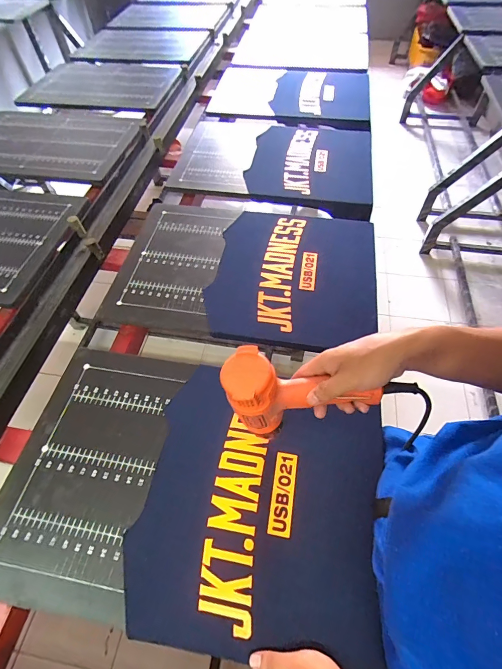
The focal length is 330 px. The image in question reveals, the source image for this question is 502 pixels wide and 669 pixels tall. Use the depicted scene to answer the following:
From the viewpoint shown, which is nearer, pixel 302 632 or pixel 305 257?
pixel 302 632

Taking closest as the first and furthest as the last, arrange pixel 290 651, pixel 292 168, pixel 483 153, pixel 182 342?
pixel 290 651 < pixel 182 342 < pixel 292 168 < pixel 483 153

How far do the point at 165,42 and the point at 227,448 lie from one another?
267.7 cm

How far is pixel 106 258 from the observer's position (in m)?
0.845

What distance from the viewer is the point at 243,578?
1.519ft

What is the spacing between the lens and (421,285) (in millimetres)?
1972

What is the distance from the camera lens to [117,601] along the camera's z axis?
451 mm

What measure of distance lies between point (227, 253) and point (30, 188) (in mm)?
717

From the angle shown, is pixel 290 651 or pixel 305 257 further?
pixel 305 257

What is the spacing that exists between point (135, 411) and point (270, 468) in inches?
10.24

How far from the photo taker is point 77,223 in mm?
834

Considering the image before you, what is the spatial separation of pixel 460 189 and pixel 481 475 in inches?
107.20

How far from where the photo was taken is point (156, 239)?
2.894 ft

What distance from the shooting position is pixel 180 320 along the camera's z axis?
717 millimetres

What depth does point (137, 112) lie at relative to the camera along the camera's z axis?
51.59 inches

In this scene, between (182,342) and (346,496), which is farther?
(182,342)

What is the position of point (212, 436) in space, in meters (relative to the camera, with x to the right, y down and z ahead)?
(-0.067, 0.176, 0.572)

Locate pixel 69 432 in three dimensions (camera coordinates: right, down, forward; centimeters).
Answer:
(-31.8, 17.1, 58.2)

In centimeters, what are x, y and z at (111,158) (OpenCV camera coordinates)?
(-45.5, -57.3, 108.1)

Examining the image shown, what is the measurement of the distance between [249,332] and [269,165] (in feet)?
2.086

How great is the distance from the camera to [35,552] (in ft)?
1.598

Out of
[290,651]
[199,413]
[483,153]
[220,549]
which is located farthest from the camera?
[483,153]

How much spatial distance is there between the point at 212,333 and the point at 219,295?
10.1 centimetres
